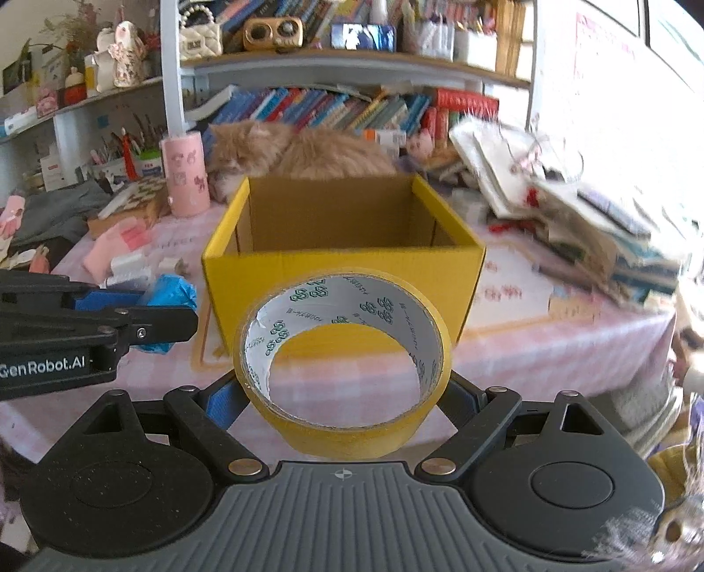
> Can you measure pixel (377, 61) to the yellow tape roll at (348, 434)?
From pixel (377, 61) to the yellow tape roll at (348, 434) it is 0.859 meters.
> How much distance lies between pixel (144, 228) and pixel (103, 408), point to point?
Pixel (144, 228) and pixel (103, 408) sit about 0.494 meters from each other.
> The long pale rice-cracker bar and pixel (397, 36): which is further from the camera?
I can't find the long pale rice-cracker bar in this picture.
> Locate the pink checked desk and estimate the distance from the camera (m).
(550, 335), 0.346 meters
